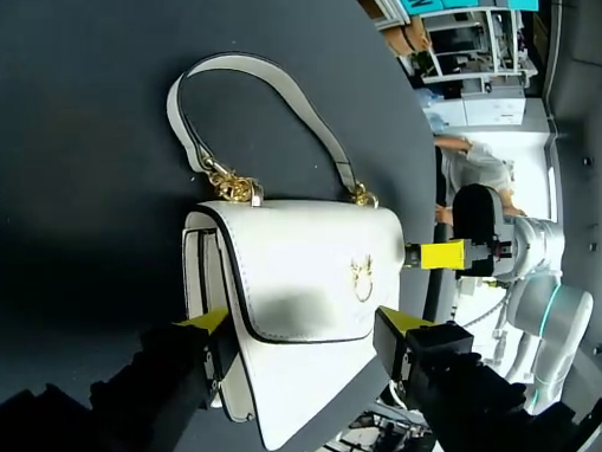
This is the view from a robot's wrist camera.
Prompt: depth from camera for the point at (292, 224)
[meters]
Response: The point at (292, 224) sits about 0.125 meters away.

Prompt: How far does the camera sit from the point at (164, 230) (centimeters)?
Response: That's 11.6 centimeters.

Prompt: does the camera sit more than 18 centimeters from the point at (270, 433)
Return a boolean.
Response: False

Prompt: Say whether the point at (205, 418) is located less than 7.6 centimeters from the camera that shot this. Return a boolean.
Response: False

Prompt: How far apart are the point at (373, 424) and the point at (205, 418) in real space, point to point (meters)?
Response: About 1.979 meters apart.

